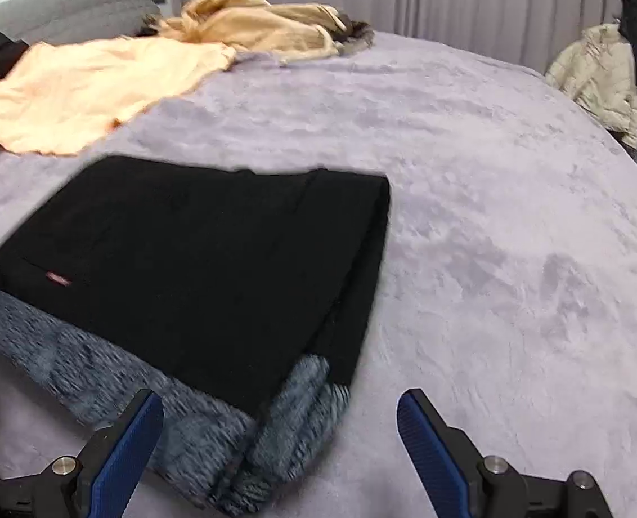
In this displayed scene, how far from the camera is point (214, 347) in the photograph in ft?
0.467

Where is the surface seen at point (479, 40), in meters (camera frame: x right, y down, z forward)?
(0.892, -1.196, 1.440)

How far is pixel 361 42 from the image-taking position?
0.951m

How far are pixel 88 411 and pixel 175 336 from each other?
58mm

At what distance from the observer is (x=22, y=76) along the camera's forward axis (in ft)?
1.605

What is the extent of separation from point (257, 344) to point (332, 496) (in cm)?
8.2

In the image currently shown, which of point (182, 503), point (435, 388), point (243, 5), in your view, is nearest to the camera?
point (182, 503)

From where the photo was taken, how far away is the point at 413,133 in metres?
0.430

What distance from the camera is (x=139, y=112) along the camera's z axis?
50.9 cm

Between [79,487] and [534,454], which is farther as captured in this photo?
[534,454]

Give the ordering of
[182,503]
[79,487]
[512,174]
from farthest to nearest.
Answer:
[512,174] > [182,503] > [79,487]

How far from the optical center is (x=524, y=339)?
20.0 centimetres

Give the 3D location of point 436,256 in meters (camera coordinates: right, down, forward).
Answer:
(0.092, -0.004, 0.257)

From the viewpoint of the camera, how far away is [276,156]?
14.74 inches

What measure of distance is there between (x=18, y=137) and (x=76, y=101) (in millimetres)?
144

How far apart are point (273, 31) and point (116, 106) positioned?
487 mm

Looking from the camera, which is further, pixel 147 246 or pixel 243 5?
pixel 243 5

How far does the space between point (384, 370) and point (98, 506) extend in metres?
0.161

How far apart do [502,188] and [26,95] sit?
86.7 cm

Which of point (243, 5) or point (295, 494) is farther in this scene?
point (243, 5)

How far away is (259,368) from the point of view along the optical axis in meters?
0.136

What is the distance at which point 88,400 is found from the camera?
4.88 inches

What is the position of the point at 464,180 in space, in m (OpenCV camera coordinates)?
(0.162, -0.089, 0.352)
